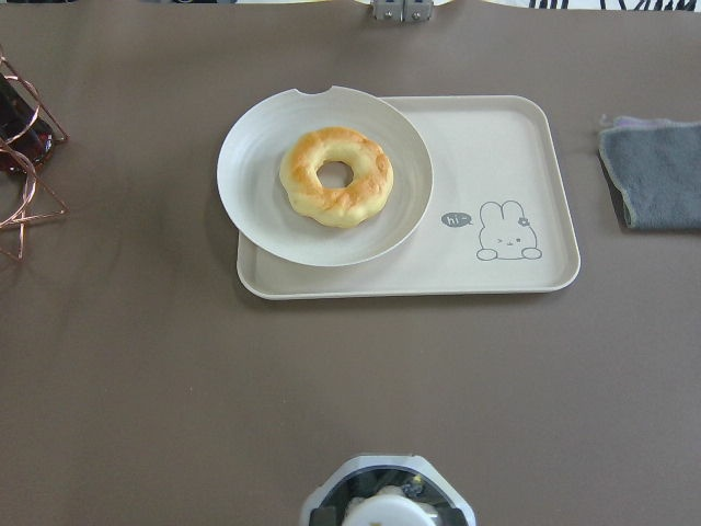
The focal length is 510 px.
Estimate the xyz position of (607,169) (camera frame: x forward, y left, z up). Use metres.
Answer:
(0.503, -0.253, 0.096)

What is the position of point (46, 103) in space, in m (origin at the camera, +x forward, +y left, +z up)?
(0.540, 0.324, 0.173)

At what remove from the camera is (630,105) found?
0.542 m

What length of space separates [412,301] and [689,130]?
13.59 inches

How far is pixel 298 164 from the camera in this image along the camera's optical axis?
0.462m

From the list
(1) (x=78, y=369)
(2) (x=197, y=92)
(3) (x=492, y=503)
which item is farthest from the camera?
(2) (x=197, y=92)

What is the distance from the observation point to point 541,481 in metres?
0.390

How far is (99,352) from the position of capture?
0.431 m

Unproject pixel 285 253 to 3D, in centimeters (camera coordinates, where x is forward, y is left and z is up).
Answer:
(44.1, 5.7, 1.1)

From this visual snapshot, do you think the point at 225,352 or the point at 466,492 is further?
the point at 225,352

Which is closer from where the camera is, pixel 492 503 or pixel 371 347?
pixel 492 503

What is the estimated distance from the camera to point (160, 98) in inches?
21.42

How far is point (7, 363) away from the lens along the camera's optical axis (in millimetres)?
427

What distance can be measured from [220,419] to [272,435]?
0.144 ft

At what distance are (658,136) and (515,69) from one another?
0.535 feet

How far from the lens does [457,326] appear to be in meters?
0.441

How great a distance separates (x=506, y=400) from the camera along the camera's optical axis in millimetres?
415

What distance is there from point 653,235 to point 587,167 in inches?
3.55

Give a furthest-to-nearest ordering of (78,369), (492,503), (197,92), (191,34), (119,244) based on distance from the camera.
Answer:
1. (191,34)
2. (197,92)
3. (119,244)
4. (78,369)
5. (492,503)

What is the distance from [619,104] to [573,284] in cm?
22.5

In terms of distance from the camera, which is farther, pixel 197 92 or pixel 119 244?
pixel 197 92

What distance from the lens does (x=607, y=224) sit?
48.3 cm

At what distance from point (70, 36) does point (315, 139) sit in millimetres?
340
